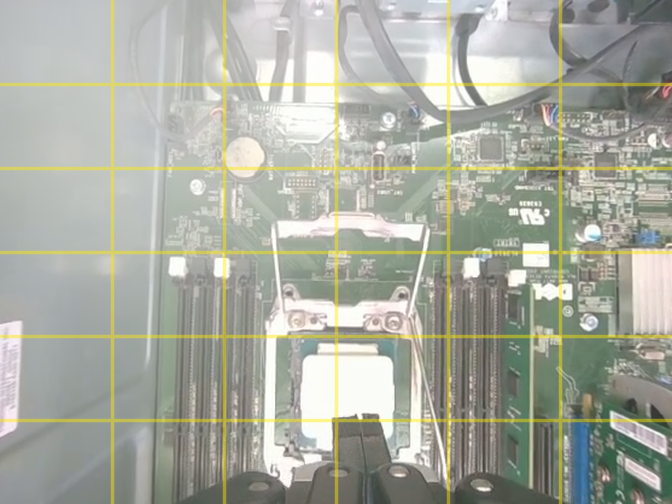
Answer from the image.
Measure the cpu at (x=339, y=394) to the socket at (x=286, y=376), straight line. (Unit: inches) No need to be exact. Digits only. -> 1
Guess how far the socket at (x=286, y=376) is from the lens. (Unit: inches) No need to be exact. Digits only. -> 9
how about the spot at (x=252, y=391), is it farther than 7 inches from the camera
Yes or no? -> yes
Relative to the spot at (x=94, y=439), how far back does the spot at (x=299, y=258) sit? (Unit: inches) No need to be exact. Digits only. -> 2
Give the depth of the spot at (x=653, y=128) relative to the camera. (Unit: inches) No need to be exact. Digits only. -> 9
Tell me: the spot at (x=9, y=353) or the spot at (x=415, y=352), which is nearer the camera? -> spot at (x=9, y=353)
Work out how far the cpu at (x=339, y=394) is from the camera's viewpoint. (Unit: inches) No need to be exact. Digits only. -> 9
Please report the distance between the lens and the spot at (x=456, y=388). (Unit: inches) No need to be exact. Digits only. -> 9
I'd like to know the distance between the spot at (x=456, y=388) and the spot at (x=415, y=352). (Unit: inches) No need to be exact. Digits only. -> 1
